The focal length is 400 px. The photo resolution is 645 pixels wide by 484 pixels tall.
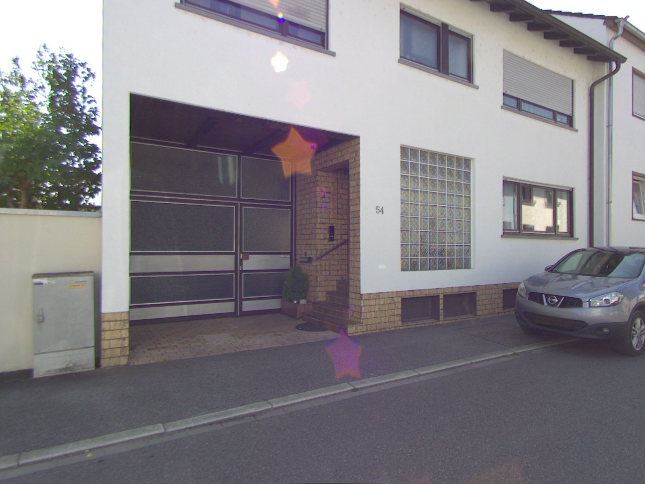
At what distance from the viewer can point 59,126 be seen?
6308 mm

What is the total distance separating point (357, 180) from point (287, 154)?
2608 millimetres

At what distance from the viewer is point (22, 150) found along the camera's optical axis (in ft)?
16.9

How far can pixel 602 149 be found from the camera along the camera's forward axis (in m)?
10.7

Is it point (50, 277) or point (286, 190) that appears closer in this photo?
point (50, 277)

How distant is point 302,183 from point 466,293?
4.18 m

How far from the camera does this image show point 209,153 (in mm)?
8137

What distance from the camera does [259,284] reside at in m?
8.51

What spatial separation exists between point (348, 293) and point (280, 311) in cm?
220

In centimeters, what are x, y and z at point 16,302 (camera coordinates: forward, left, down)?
(474, 357, 68)

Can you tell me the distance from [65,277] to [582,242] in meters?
11.7

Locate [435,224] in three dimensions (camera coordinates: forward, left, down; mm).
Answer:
(8017, -2298, -334)

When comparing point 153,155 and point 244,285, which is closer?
point 153,155

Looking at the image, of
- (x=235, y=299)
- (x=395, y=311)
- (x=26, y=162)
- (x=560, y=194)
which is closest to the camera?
(x=26, y=162)

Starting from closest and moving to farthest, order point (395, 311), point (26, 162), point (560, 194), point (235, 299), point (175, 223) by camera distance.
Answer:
1. point (26, 162)
2. point (395, 311)
3. point (175, 223)
4. point (235, 299)
5. point (560, 194)

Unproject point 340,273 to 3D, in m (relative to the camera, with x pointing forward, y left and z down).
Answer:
(8.48, -0.39, 0.64)

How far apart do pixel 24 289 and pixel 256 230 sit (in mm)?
4366

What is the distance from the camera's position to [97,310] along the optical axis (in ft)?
15.8

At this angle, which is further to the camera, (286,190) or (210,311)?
(286,190)

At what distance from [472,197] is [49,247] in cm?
742

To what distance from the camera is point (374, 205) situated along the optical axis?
6984mm

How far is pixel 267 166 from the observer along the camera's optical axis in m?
9.66

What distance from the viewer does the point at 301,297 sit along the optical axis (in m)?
8.17
